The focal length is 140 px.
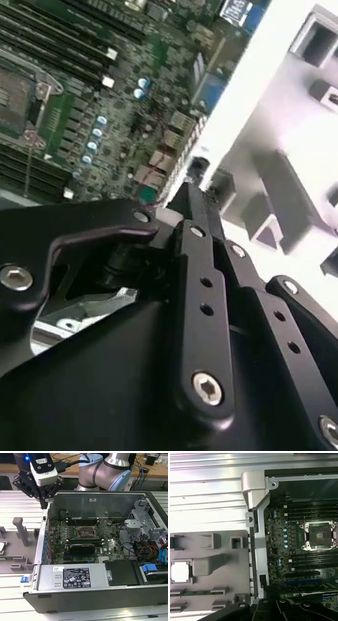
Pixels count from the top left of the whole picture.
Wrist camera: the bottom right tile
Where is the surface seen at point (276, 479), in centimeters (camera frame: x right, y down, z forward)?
(3.4, -8.8, 21.1)

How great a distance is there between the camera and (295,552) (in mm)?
351

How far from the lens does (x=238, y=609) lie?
10.0 cm

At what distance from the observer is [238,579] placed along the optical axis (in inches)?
14.36

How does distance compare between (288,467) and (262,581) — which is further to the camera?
(288,467)

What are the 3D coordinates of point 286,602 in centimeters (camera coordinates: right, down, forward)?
(2.7, 5.4, 11.2)

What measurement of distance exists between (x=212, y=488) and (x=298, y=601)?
357 millimetres

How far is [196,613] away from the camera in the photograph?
1.215 feet

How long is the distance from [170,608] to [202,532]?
20.0cm

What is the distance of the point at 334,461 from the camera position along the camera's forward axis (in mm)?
379

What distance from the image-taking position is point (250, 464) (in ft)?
1.265

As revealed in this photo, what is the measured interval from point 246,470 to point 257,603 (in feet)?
1.200

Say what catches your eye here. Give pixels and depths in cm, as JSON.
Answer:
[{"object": "grey fixture", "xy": [221, 575], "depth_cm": 36.7}, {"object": "cpu", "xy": [180, 571], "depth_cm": 35.8}, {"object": "socket", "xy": [319, 535], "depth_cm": 34.7}]

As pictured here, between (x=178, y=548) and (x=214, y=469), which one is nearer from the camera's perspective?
(x=178, y=548)

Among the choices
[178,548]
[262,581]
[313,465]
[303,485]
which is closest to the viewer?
[262,581]

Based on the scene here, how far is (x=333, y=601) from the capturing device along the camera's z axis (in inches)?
13.39

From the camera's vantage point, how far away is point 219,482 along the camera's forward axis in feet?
1.268

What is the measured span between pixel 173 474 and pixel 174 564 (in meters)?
0.245
